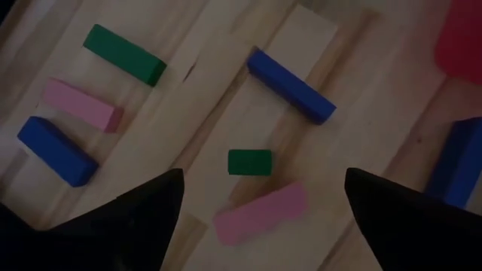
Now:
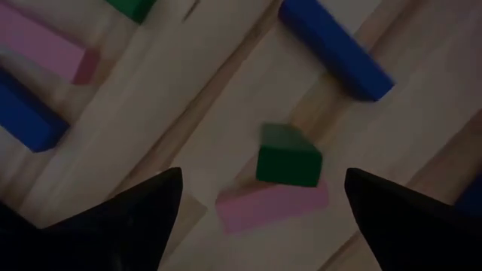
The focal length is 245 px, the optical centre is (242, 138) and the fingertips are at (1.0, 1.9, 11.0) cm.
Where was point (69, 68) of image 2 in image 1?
[103, 120]
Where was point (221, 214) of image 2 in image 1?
[218, 228]
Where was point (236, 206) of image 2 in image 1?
[229, 219]
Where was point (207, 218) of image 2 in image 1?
[208, 235]
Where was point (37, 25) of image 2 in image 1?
[82, 94]
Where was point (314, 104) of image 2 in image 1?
[284, 131]
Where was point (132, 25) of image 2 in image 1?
[147, 88]
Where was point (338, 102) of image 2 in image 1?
[303, 129]
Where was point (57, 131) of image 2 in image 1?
[90, 168]
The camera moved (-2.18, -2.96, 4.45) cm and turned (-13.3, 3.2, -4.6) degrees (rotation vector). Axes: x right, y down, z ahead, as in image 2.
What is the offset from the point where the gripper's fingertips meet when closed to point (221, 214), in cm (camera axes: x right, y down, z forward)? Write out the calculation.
Same point in image 1: (218, 228)
Lens distortion: small
With the camera's turn undone = (218, 228) rotated by (13.3, -3.2, 4.6) degrees = (201, 165)
Shift in y = 165 - 214 = -49 px
Pixels from centre = 165 - 138 = 27 px
Depth = (focal length * move down - pixels from centre * move ahead) / shift = (245 * (-2.96) - 27 * 4.45) / (-49) = (-725.2 - 120.15) / (-49) = -845.35 / (-49) = 17.3 cm
Right of the camera = (x - centre x) * depth / focal length = (221 - 242) * 17.3 / 245 = -1.5 cm
Down from the camera = (y - centre y) * depth / focal length = (214 - 138) * 17.3 / 245 = 5.4 cm
Offset = (right, down, depth) - fingertips = (-1.5, 5.4, 17.3) - (1.0, 1.9, 11.0) = (-2.5, 3.5, 6.3) cm
Between the fingers? no
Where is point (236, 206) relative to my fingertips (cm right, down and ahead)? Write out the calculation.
Same point in image 1: (229, 219)
Lens distortion: small
With the camera's turn undone = (229, 219) rotated by (13.3, -3.2, 4.6) degrees = (212, 158)
Shift in y = 158 - 206 = -48 px
Pixels from centre = 158 - 138 = 20 px
Depth = (focal length * move down - pixels from centre * move ahead) / shift = (245 * (-2.96) - 20 * 4.45) / (-48) = (-725.2 - 89) / (-48) = -814.2 / (-48) = 17.0 cm
Right of the camera = (x - centre x) * depth / focal length = (236 - 242) * 17.0 / 245 = -0.4 cm
Down from the camera = (y - centre y) * depth / focal length = (206 - 138) * 17.0 / 245 = 4.7 cm
Offset = (right, down, depth) - fingertips = (-0.4, 4.7, 17.0) - (1.0, 1.9, 11.0) = (-1.4, 2.8, 6.0) cm
Between the fingers? no
